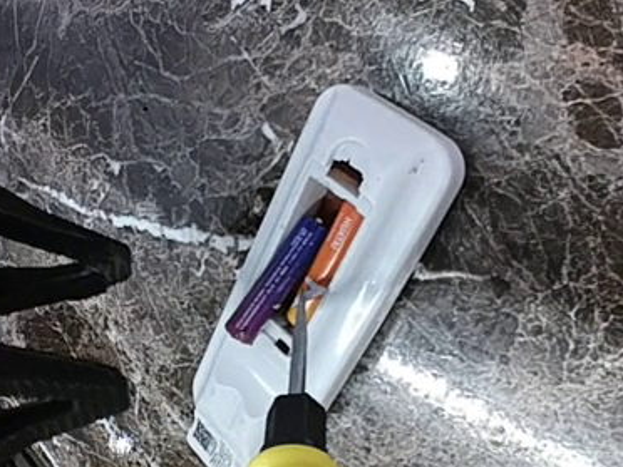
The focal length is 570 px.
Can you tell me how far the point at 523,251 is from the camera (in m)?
0.148

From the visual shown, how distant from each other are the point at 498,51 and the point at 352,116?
0.045m

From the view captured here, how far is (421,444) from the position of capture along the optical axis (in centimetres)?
17.0

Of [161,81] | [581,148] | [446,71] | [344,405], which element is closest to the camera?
[581,148]

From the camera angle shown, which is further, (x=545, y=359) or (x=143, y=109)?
(x=143, y=109)

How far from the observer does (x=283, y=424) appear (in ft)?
0.367

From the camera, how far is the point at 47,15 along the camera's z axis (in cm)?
28.7

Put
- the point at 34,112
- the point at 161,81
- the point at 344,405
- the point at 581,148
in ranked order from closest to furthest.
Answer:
the point at 581,148
the point at 344,405
the point at 161,81
the point at 34,112

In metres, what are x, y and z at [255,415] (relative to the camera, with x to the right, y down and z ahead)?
(-0.018, 0.061, 0.184)

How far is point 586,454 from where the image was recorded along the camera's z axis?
0.139 m

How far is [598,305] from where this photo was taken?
0.136m

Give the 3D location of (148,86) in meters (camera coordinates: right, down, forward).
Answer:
(-0.070, -0.064, 0.235)

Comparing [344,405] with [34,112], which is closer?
[344,405]

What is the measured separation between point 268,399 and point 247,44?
0.125m

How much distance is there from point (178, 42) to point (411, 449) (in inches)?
7.00

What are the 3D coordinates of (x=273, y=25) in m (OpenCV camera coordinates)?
(-0.013, -0.073, 0.192)

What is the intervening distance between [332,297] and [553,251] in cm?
6.3

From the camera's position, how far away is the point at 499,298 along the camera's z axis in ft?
0.502

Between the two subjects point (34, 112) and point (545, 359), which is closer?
point (545, 359)

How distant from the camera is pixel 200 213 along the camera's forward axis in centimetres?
22.1

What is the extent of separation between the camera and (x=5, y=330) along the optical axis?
0.348 meters

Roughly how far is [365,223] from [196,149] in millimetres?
93

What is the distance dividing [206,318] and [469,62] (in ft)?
0.455
